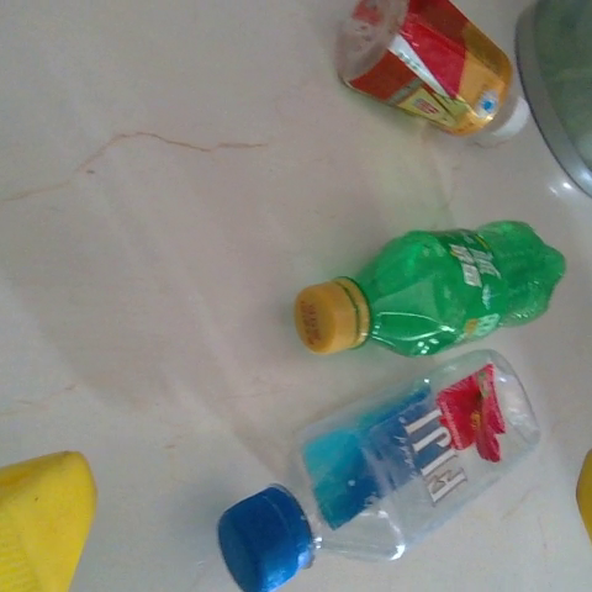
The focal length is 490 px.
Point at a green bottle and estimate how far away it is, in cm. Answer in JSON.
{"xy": [437, 290], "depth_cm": 21.5}
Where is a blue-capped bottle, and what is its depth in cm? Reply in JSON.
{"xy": [384, 469], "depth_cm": 17.8}
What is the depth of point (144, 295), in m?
0.19
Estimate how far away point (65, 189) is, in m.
0.18
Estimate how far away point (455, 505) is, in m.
0.19
